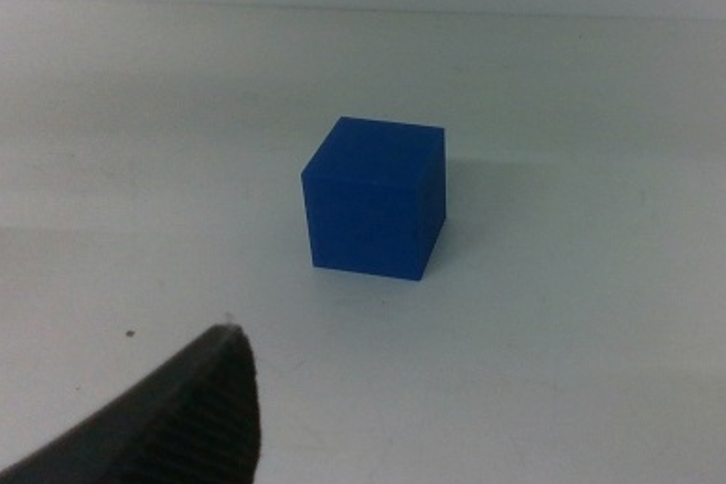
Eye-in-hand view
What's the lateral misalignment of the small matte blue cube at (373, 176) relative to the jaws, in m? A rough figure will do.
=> 0.05 m left
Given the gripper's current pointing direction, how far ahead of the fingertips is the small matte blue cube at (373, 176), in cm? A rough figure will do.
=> approximately 23 cm
